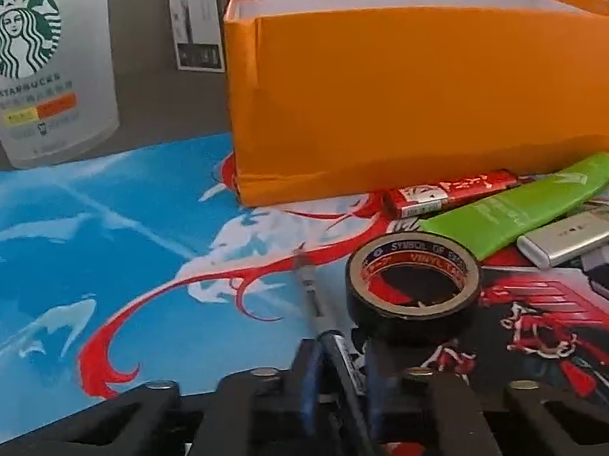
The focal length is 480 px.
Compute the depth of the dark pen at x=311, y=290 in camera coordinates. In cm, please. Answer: Close to 21 cm.
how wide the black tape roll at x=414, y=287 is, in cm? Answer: Probably around 5 cm.
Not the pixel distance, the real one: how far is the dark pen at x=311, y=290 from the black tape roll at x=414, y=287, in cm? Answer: Around 4 cm.
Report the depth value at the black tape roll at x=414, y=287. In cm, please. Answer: Maybe 21 cm.
